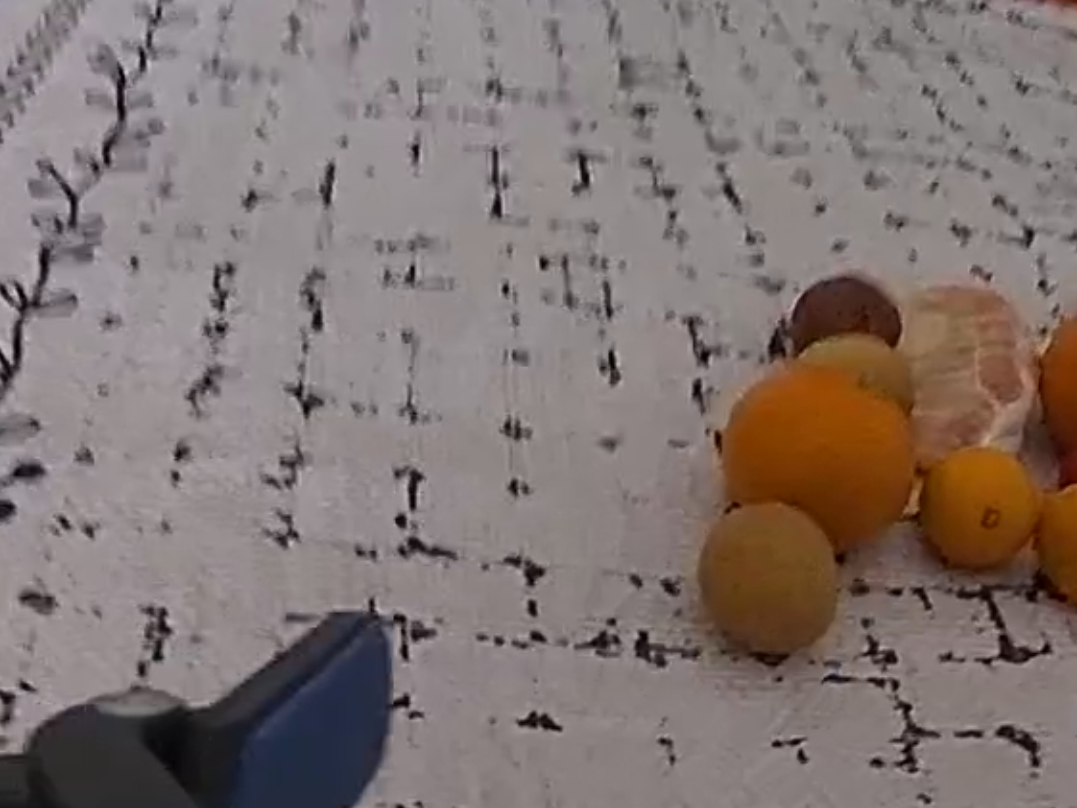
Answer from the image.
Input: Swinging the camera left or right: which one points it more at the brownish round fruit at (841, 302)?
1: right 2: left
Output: 1
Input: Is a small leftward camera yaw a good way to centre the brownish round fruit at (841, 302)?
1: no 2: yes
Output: 1
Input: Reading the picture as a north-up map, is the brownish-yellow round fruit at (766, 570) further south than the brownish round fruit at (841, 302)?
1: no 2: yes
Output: 2
